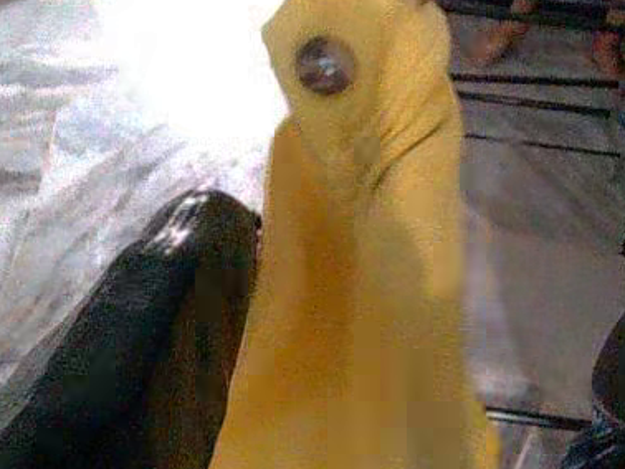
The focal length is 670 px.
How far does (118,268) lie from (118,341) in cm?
1.3

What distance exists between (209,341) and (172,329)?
0.011 meters

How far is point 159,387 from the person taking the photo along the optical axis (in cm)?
6.5

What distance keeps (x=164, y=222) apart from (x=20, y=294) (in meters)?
1.022

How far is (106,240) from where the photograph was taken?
3.596 ft

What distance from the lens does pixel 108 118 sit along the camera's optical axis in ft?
4.373

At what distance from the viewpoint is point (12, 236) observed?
3.624ft

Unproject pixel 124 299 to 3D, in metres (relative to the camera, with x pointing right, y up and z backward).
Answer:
(-0.018, -0.006, -0.069)

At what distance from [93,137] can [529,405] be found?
0.905m

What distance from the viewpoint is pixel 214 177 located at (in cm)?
120.4

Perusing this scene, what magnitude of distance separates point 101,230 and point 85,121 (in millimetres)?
318

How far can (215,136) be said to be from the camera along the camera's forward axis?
1292mm

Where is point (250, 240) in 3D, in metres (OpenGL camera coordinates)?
(-0.009, -0.001, -0.097)

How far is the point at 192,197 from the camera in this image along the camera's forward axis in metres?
0.090

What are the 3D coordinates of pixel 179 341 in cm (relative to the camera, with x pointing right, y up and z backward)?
(-1.3, -1.1, -6.9)

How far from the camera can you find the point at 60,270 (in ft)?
3.451

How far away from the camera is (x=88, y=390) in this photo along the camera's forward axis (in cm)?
6.0
